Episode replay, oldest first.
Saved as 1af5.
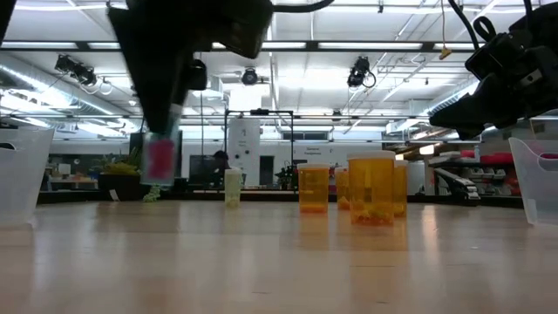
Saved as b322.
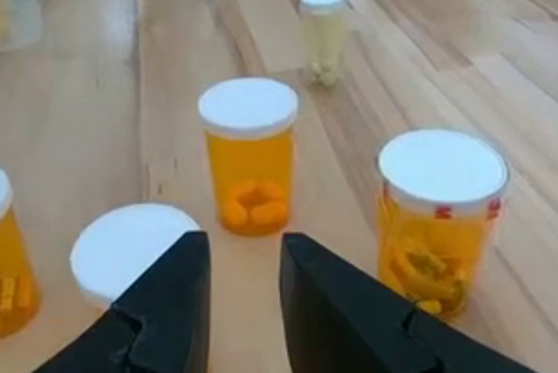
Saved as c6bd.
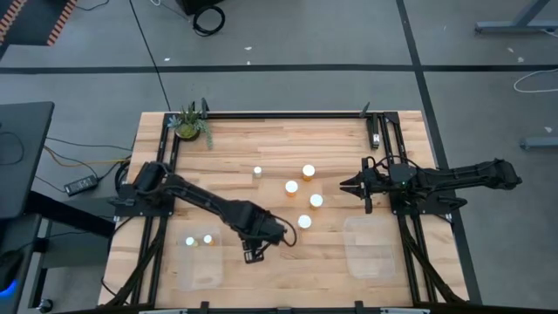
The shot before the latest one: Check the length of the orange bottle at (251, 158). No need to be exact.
roughly 77 mm

